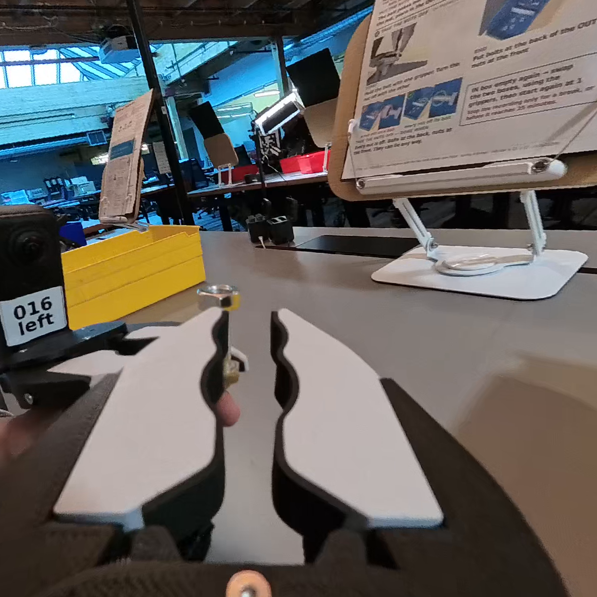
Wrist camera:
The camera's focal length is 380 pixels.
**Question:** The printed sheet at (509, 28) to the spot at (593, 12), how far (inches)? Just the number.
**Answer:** 2.6

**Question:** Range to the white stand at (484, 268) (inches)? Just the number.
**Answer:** 21.0

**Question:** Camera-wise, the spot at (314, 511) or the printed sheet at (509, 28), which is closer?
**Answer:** spot at (314, 511)

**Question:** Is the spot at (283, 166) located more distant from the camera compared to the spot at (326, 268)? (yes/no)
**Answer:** yes

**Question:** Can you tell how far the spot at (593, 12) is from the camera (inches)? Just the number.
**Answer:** 15.1

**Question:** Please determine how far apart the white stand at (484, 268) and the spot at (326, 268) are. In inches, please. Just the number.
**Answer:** 9.5

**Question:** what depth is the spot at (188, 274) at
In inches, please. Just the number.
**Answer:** 25.8

